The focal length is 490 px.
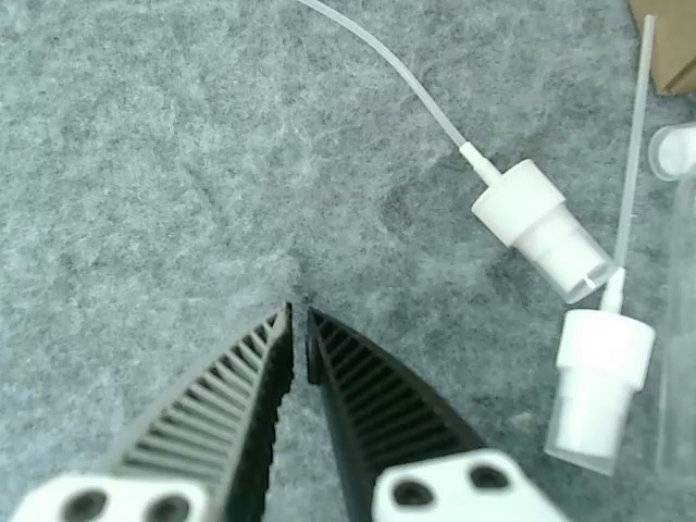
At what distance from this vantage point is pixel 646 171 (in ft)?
0.51

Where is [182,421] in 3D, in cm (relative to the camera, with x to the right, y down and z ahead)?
(-3.1, 2.9, 9.2)

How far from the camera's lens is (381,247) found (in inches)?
5.99

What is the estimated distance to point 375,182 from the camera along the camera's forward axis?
0.516 feet

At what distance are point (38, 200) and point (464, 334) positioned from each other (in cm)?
14.3

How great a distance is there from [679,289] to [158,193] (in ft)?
0.54

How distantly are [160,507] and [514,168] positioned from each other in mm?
121

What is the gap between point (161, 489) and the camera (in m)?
0.07

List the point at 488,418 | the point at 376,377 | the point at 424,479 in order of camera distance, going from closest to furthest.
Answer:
the point at 424,479 < the point at 376,377 < the point at 488,418

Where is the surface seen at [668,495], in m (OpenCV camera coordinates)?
(0.088, 0.063, 0.133)

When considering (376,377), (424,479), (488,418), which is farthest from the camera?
(488,418)

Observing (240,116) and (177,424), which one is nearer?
(177,424)

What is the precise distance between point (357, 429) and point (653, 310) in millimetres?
104

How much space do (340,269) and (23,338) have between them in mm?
100

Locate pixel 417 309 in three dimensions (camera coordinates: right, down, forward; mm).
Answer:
(21, 13, 147)

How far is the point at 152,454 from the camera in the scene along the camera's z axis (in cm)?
8.7

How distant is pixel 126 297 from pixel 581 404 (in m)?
0.13

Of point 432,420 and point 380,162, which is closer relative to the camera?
point 432,420

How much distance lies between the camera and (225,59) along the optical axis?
0.17 m

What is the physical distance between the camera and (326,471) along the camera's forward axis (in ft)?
0.46

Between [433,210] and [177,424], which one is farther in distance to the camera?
[433,210]

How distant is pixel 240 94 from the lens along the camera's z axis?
0.17 meters

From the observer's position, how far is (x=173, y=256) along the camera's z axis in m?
0.15
